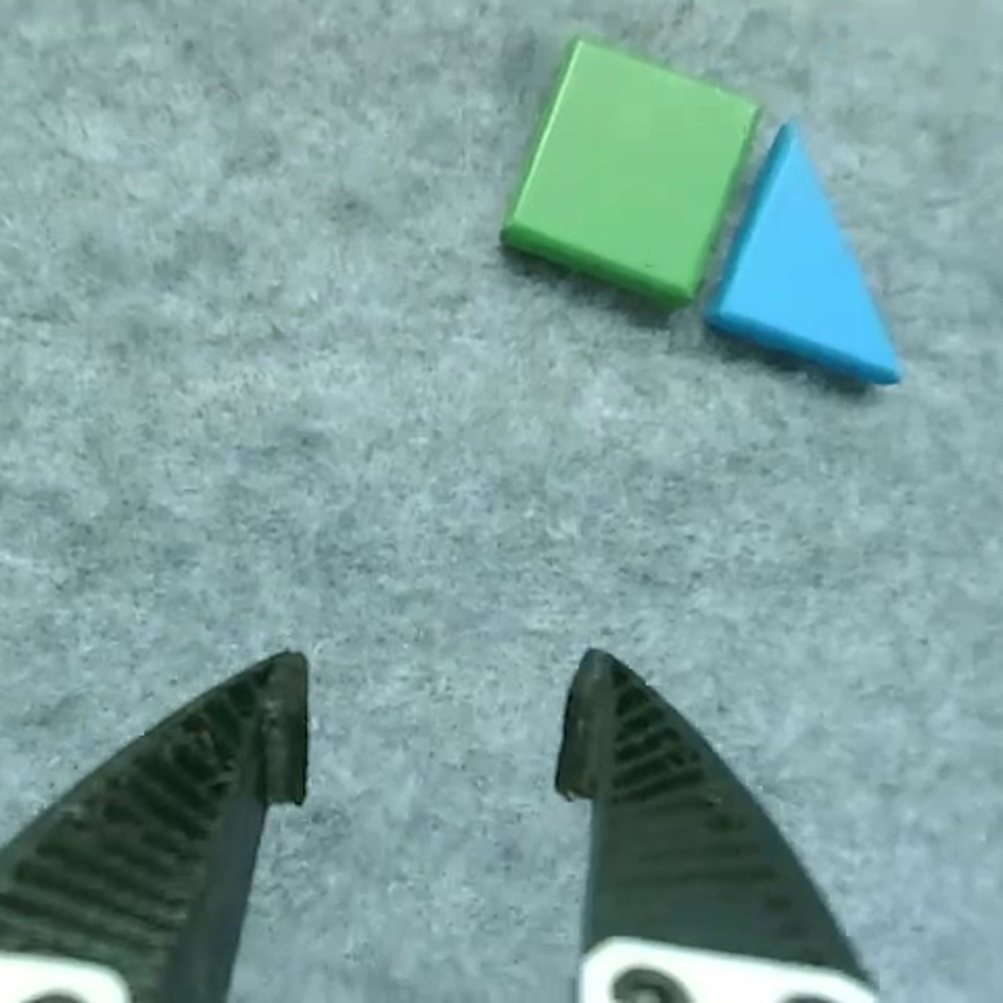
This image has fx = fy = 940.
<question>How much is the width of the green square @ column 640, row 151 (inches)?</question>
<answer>1.4 inches</answer>
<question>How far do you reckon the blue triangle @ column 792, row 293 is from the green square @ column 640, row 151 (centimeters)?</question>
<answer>3.7 centimeters</answer>
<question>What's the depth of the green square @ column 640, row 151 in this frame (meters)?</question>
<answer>0.164 meters</answer>
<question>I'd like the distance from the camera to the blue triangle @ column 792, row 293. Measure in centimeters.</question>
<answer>16.8 centimeters</answer>
